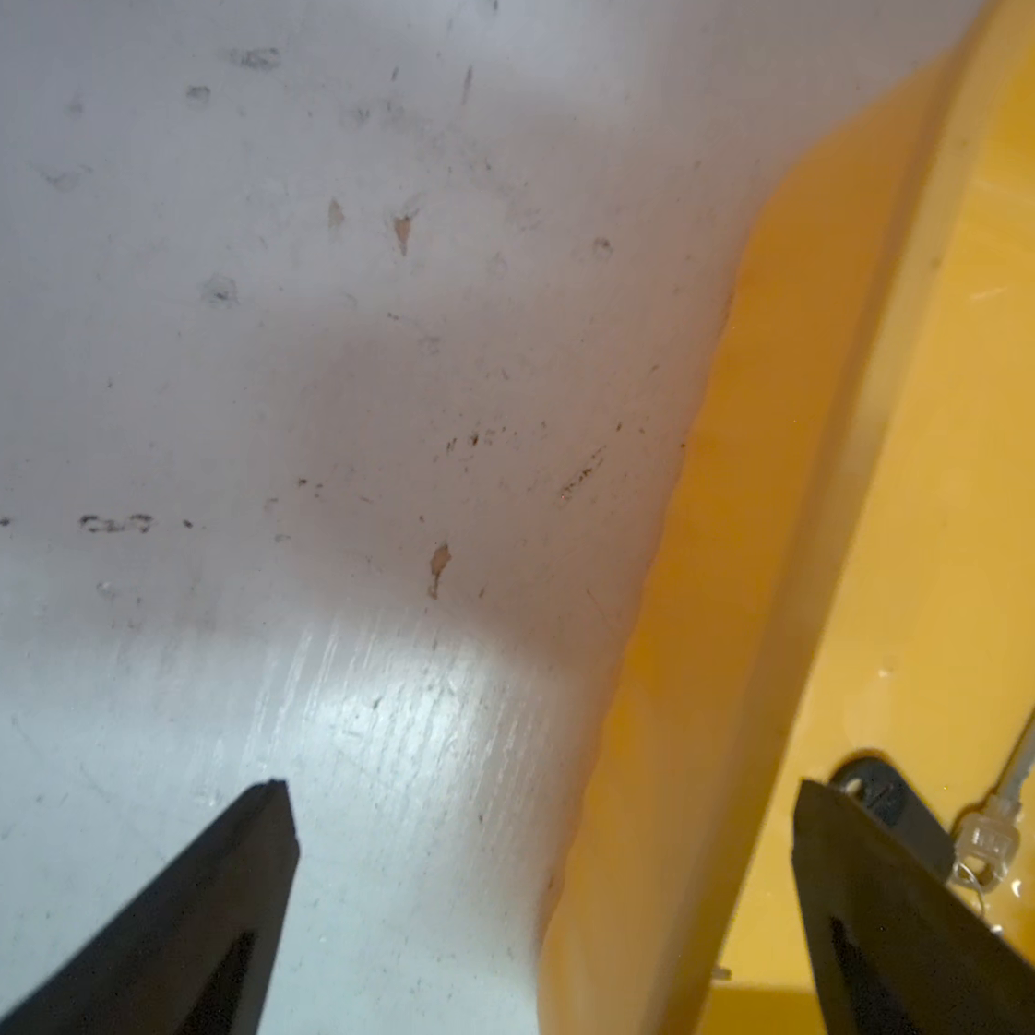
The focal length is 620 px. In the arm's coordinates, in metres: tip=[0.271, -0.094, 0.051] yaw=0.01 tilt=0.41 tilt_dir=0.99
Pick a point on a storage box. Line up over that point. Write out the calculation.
Storage box: at (847, 464)
Going straight down, the gripper lands at: (492, 694)
Gap right in the picture ≈ 0.031 m
Gap up in the picture ≈ 0.054 m
Picture right, in the arm's axes = (cos(yaw), sin(yaw)) = (cos(0.01), sin(0.01)) = (1.000, 0.010)
Picture up, in the arm's axes = (-sin(yaw), cos(yaw)) = (-0.010, 1.000)
Move = gap right × picture right + gap up × picture up = 0.031 × (1.000, 0.010) + 0.054 × (-0.010, 1.000) = (0.030, 0.054) m
Goal = tip + move = (0.271, -0.094) + (0.030, 0.054) = (0.301, -0.040) m
Length of the move = √(0.030² + 0.054²) = 0.062 m
Lined up before moving (within 0.02 m)? 0.062 ≥ 0.02, so no
